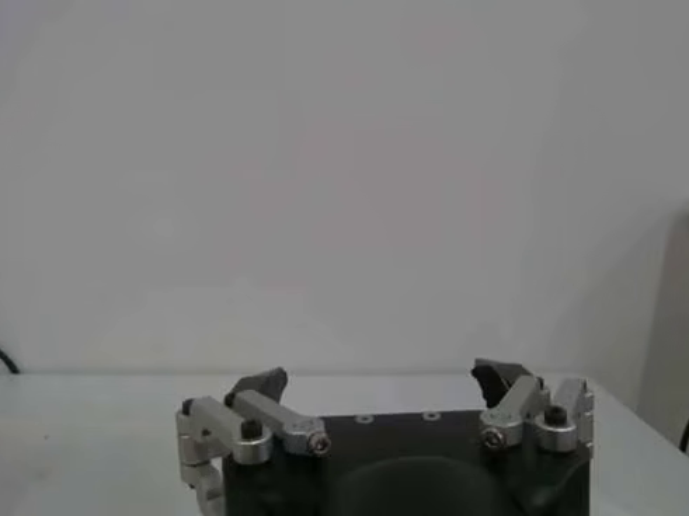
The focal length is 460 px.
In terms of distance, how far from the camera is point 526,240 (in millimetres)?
542

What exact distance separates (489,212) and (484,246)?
0.04 metres

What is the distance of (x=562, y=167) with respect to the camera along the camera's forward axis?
1.725ft

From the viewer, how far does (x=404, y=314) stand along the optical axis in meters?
0.57

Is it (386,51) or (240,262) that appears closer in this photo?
(386,51)

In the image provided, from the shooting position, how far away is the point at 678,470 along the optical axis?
0.35m

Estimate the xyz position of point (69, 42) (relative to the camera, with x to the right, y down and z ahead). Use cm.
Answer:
(-30.8, -24.1, 52.7)

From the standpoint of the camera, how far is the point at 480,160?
1.737 feet

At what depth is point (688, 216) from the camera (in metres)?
0.51

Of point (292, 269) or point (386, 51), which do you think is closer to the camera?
point (386, 51)

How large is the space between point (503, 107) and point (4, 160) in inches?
22.92

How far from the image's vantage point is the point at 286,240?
21.93 inches

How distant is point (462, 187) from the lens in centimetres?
53.6

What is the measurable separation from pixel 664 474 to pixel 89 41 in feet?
2.30

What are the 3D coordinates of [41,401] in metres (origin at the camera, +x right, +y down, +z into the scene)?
(-0.340, 0.162, 0.521)

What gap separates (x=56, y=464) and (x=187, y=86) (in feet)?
1.31

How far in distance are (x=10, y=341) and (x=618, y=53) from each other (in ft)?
2.64

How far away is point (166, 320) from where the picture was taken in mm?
582

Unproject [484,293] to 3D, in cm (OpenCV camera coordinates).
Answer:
(17.1, 4.4, 55.6)

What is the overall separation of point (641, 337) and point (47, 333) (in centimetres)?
74.2
